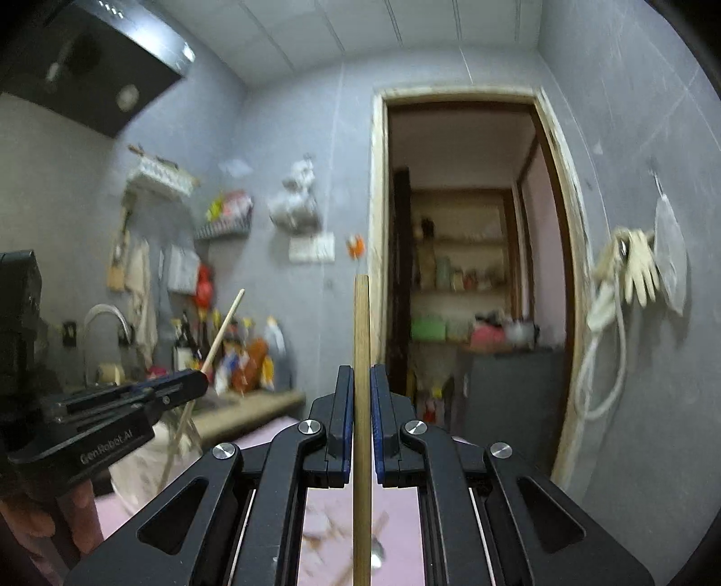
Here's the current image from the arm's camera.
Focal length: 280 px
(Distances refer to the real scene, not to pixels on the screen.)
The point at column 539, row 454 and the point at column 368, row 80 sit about 74.3 in from each other.
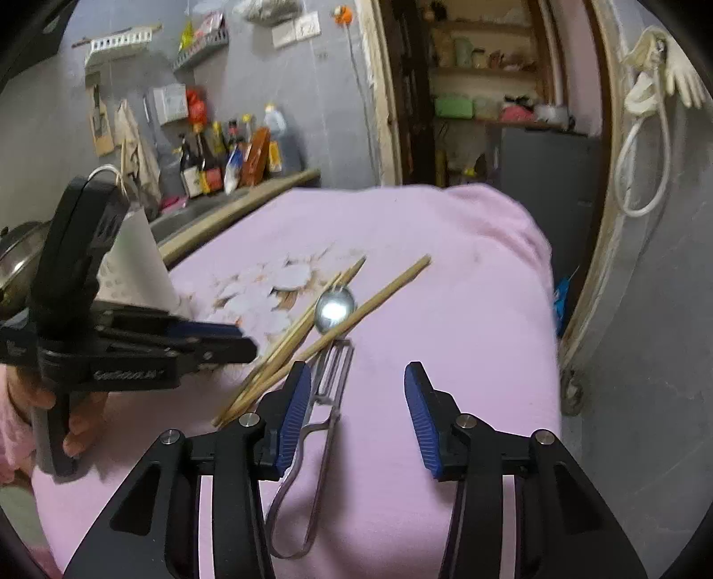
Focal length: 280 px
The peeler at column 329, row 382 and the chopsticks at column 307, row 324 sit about 2.5 in from each other.
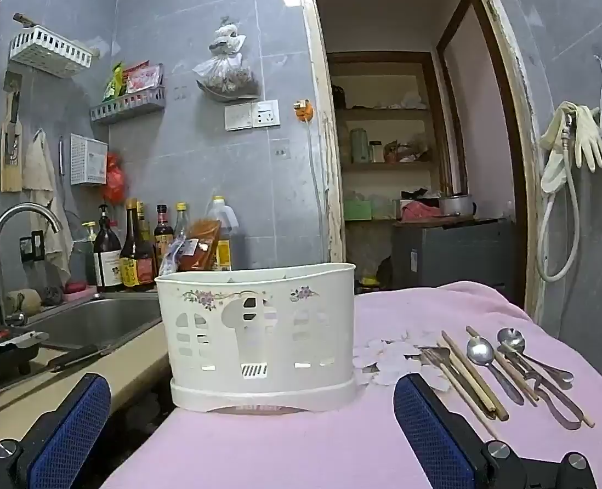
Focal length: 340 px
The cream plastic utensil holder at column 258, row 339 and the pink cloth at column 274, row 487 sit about 5.0 in from each other.
